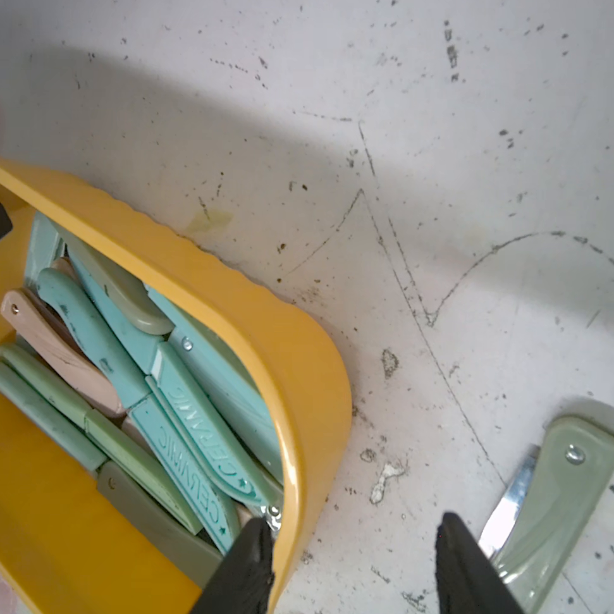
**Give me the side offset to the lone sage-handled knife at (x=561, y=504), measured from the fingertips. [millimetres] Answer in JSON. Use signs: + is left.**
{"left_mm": -70}

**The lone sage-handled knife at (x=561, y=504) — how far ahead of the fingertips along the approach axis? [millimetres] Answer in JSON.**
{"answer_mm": 36}

